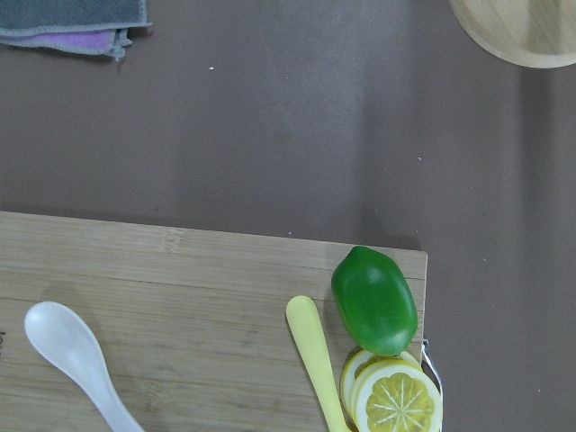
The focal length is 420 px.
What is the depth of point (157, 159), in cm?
33.2
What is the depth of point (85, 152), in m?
0.334
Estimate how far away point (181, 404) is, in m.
0.294
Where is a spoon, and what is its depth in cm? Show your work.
Pixel: (302, 315)
Opposite edges: (306, 369), (330, 362)
Apparent span = √((330 − 306)² + (369 − 362)²) = 25 px
True span ≈ 1.7 cm
Distance from the camera = focal length × true span / apparent span = 420 × 1.7 / 25 = 28.6 cm
